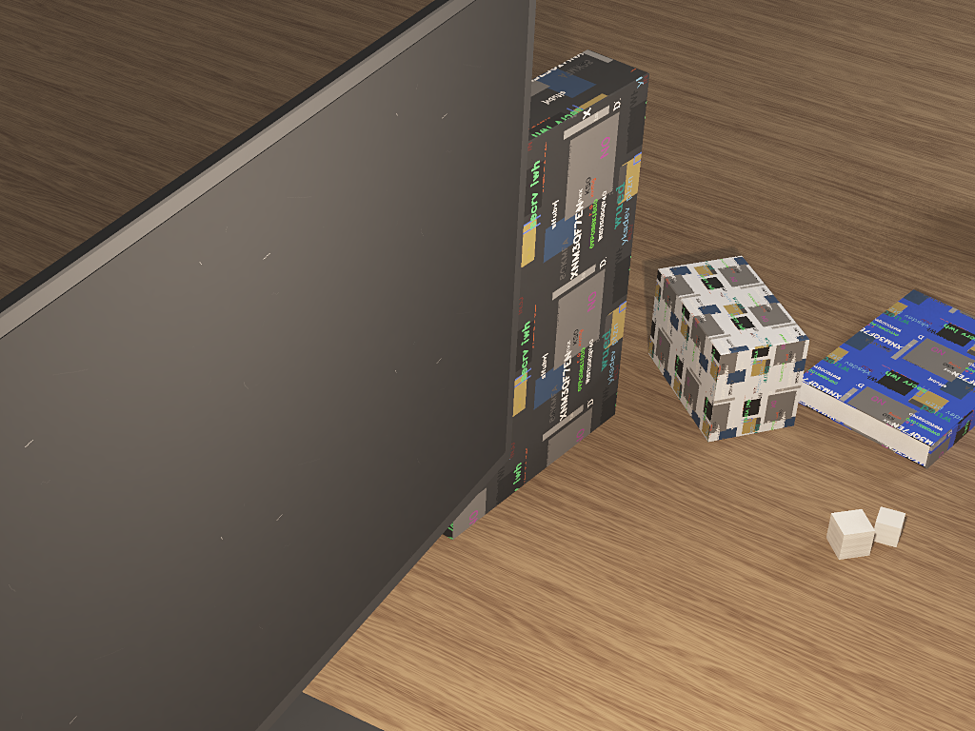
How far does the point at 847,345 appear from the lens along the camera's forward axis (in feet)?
4.462

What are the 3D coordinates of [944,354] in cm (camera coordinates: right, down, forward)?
(36.0, -0.9, 135.5)

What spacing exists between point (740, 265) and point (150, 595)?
68.3cm

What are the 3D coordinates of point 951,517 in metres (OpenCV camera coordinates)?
(0.333, 0.109, 1.232)

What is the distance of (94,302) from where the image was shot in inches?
26.30

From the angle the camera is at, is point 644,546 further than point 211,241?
Yes

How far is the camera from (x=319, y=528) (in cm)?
90.9

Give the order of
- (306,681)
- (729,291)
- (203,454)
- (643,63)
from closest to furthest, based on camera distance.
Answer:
(203,454) → (306,681) → (729,291) → (643,63)

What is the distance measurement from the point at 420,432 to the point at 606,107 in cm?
27.0

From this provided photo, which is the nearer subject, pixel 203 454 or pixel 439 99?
pixel 203 454

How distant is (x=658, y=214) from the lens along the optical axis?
1.550 meters

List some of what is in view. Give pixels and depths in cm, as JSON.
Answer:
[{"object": "block", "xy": [850, 534], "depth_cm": 117.9}, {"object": "book", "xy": [902, 379], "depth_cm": 132.7}]

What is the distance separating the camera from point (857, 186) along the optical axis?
1.604 metres

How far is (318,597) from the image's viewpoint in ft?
3.069

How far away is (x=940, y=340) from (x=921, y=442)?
133 mm

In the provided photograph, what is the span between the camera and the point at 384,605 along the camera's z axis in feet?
3.740

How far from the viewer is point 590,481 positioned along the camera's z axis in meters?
1.250

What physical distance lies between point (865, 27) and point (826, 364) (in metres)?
0.672
